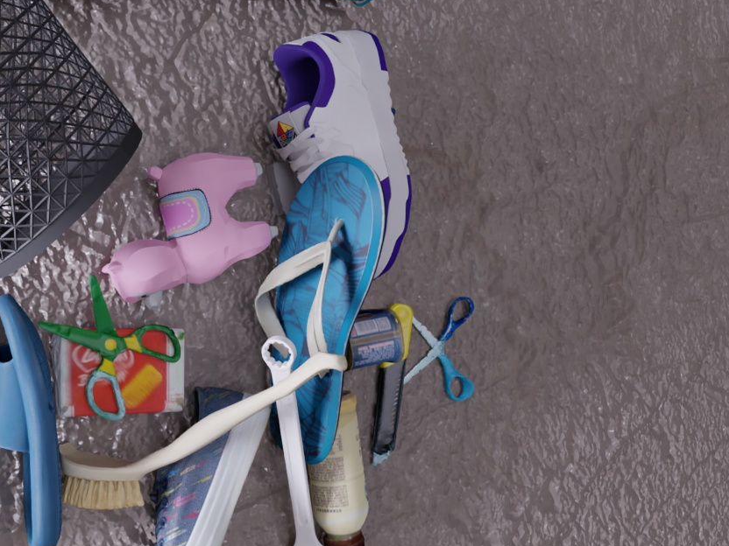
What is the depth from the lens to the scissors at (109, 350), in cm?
68.1
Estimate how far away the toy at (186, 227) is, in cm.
72.4
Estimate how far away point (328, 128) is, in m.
0.712
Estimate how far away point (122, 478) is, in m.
0.647
